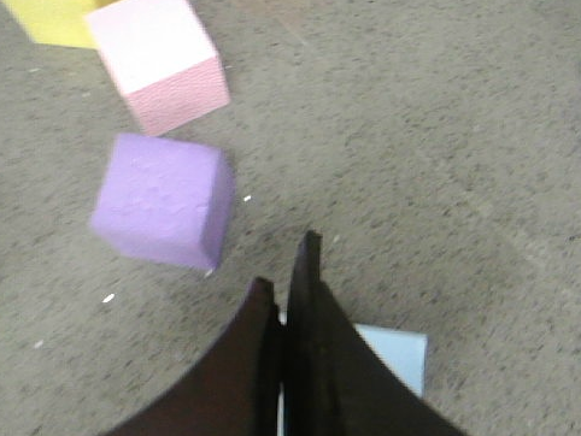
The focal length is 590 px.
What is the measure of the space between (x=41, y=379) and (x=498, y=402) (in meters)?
0.259

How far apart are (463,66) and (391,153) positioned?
8.3 cm

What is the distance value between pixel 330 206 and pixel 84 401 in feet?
0.600

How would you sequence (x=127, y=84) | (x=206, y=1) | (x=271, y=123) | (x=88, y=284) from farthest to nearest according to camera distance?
1. (x=206, y=1)
2. (x=271, y=123)
3. (x=88, y=284)
4. (x=127, y=84)

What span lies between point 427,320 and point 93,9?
0.279 m

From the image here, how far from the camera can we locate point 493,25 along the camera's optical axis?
41.1 cm

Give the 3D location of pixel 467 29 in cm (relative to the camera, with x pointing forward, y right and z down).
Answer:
(41.1, 12.4, -13.3)

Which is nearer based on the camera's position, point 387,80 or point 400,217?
point 400,217

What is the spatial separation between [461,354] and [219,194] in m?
0.166

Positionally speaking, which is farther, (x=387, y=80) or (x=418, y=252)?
(x=387, y=80)

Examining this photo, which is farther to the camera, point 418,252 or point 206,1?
point 206,1

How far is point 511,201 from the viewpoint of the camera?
0.372 metres

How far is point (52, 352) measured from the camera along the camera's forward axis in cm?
35.2

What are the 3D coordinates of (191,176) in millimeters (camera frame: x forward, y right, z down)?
(319, -54, -23)

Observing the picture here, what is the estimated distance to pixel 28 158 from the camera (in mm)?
388

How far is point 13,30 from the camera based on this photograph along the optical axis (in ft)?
1.370

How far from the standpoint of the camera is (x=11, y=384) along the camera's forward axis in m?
0.348

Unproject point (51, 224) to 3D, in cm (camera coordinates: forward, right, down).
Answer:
(37.4, -15.0, 0.4)

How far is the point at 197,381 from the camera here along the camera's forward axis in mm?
78

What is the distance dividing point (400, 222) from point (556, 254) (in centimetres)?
9.5

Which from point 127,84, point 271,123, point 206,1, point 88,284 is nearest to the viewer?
point 127,84

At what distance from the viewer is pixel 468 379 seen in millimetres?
341

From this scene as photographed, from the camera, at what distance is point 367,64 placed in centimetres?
40.5
